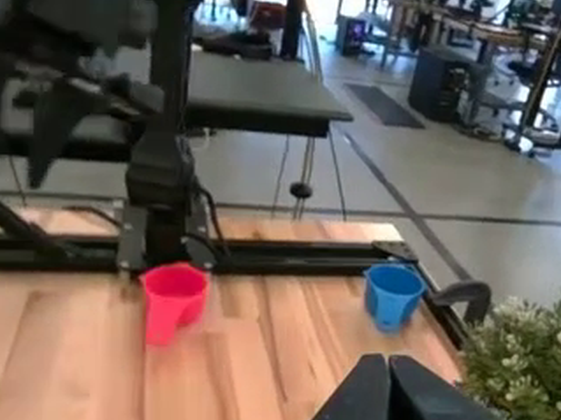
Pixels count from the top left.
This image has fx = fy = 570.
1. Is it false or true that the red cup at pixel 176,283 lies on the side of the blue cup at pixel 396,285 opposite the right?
true
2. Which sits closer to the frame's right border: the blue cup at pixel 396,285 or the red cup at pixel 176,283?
the blue cup
